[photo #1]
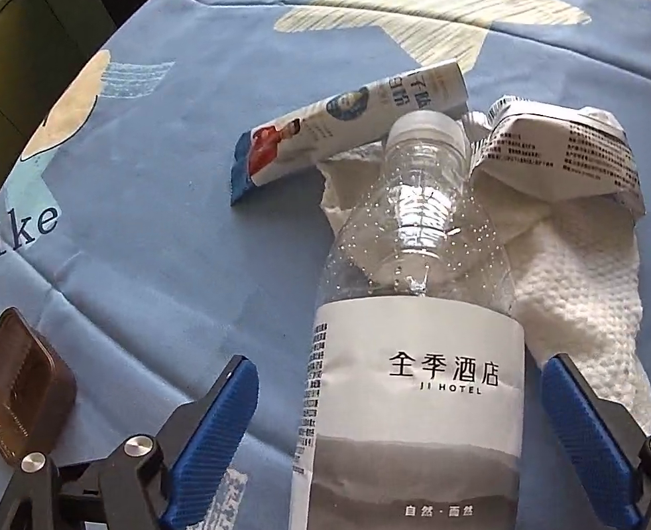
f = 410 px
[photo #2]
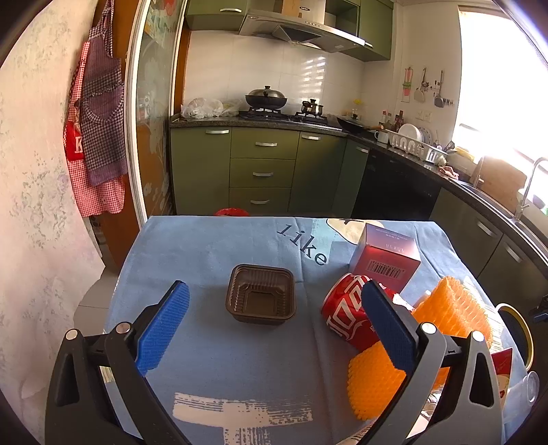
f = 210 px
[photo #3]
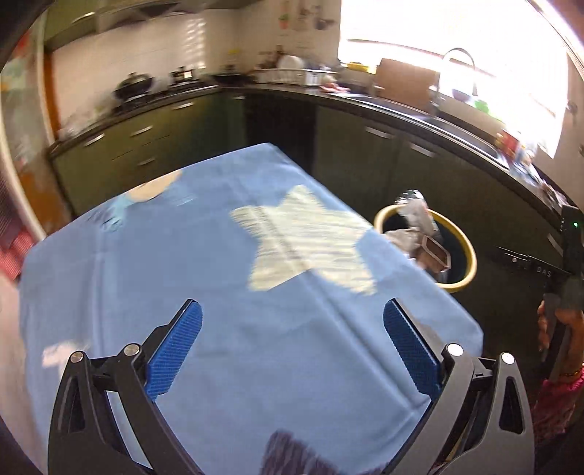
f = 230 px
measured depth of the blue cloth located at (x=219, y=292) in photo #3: 251 mm
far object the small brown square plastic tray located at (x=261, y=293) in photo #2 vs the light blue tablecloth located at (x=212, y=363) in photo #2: the small brown square plastic tray
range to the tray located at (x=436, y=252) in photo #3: 380 mm
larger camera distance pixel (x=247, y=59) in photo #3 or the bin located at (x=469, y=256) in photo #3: pixel (x=247, y=59) in photo #3
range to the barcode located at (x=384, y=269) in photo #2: 223 mm
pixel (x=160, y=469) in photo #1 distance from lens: 72 mm
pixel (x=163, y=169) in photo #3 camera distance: 1341 mm
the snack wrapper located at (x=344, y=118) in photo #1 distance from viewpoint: 168 mm
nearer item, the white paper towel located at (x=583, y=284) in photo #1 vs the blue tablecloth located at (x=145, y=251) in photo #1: the white paper towel
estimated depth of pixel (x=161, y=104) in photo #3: 1068 mm
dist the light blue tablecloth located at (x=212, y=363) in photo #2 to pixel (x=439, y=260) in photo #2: 435 mm
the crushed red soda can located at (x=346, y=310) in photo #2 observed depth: 176 mm
